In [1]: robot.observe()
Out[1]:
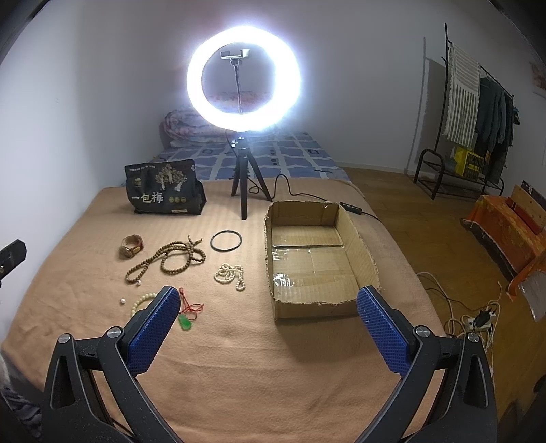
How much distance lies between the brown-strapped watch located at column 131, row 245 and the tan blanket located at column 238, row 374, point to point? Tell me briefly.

About 0.382 m, straight-line.

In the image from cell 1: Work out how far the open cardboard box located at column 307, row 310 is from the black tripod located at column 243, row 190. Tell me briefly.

I'd say 0.349 m.

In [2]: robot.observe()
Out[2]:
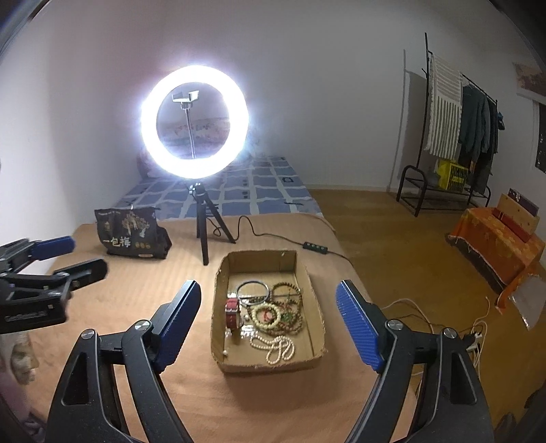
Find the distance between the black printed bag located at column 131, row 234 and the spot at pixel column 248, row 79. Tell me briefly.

Around 1.454 m.

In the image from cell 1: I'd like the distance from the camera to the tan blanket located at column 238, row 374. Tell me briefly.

Roughly 0.230 m.

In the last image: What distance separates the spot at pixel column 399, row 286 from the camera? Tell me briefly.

Looks like 0.854 m.

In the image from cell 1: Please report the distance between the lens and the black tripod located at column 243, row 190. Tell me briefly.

Looks like 0.526 m.

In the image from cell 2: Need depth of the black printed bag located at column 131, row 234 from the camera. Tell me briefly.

0.494 m from the camera.

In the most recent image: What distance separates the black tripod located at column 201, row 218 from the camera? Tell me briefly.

Its depth is about 0.508 m.

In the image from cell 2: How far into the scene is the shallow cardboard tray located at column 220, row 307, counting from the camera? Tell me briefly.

Somewhere near 0.363 m.

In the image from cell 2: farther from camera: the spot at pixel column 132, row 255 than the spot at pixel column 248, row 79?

no

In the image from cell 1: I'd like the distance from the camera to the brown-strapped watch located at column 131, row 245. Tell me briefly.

I'd estimate 0.426 m.

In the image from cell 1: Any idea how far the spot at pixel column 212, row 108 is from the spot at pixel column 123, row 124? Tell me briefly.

Somewhere around 0.658 m.

